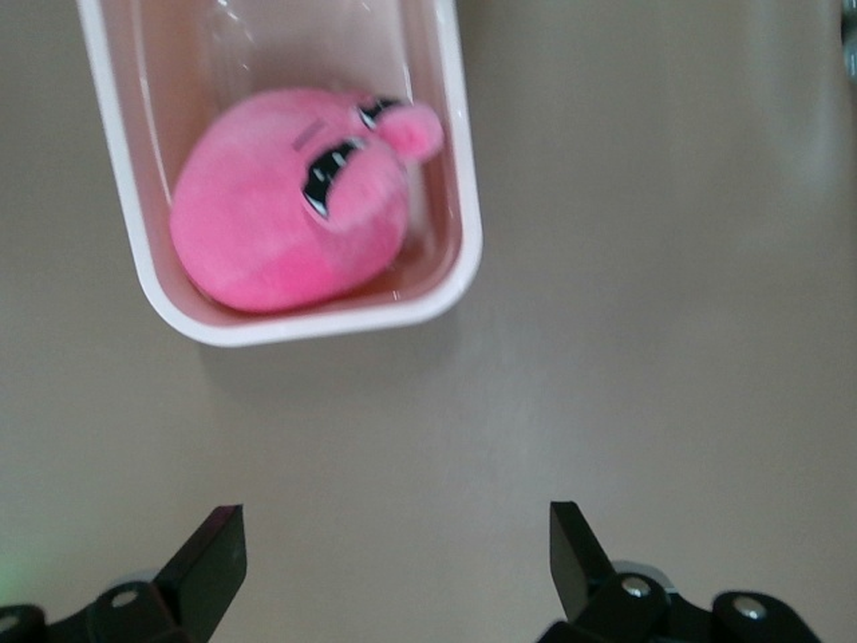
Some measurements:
**what move in the camera's directions, left/right, up/down and forward/back, gets the box @ (170, 60) to where the toy @ (289, 215) is? (Unit: inches)**
right: 4.5, then down: 5.5, then back: 2.8

**In the robot's view, is the toy wider than 10in? Reply YES or NO.**
NO

